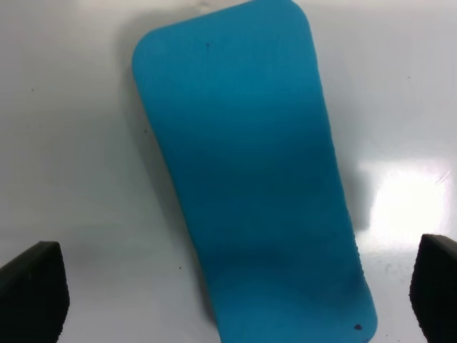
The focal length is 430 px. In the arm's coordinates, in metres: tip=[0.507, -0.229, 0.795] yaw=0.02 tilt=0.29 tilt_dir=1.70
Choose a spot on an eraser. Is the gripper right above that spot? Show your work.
Eraser: pixel (250, 179)
Where the gripper would land: (237, 251)
Gap right in the picture ≈ 0.004 m
Gap up in the picture ≈ 0.025 m
Picture right, in the arm's axes = (cos(yaw), sin(yaw)) = (cos(0.02), sin(0.02)) = (1.000, 0.020)
Picture up, in the arm's axes = (-sin(yaw), cos(yaw)) = (-0.020, 1.000)
Move = gap right × picture right + gap up × picture up = 0.004 × (1.000, 0.020) + 0.025 × (-0.020, 1.000) = (0.004, 0.025) m
Target = tip + move = (0.507, -0.229) + (0.004, 0.025) = (0.511, -0.204) m
Length of the move = √(0.004² + 0.025²) = 0.025 m
Lined up (within 0.02 m)? 0.025 ≥ 0.02, so no
